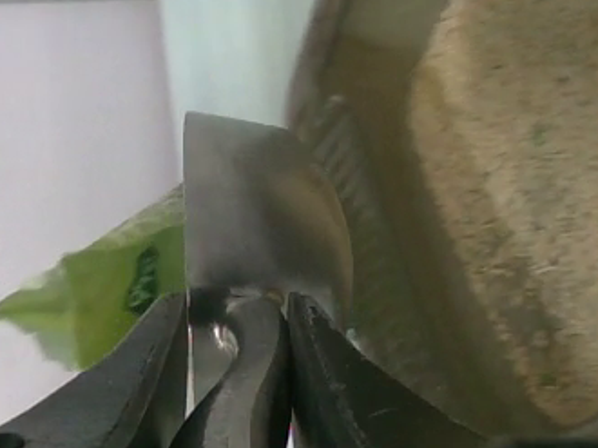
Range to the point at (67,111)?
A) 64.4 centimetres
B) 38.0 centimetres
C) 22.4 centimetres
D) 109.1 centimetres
D
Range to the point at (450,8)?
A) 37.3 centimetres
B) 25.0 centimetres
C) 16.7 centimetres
A
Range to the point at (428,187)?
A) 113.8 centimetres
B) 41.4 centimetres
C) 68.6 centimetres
B
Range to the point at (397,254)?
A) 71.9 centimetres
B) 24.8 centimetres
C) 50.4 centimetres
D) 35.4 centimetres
D
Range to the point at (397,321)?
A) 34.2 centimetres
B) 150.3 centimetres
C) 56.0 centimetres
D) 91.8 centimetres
A
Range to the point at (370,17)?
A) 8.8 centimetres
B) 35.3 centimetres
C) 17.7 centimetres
B
